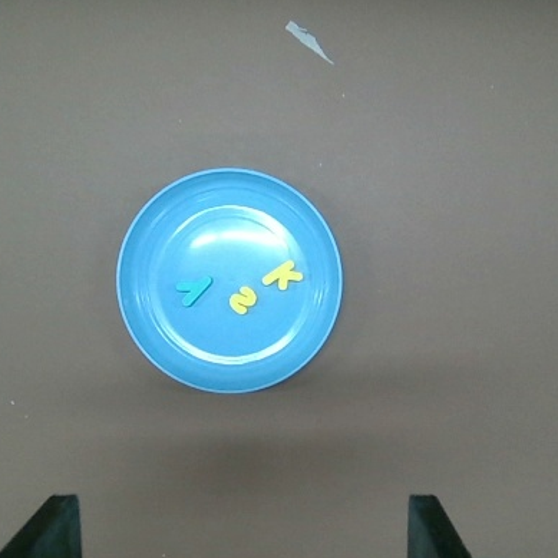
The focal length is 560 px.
Q1. Can you tell how far the blue plate at (230, 279) is from the camera?
A: 105.6 cm B: 34.7 cm C: 50.3 cm D: 72.8 cm
A1. C

Q2. Grasp planning: width of the blue plate at (230, 279)?
A: 9.2 cm B: 19.6 cm
A2. B

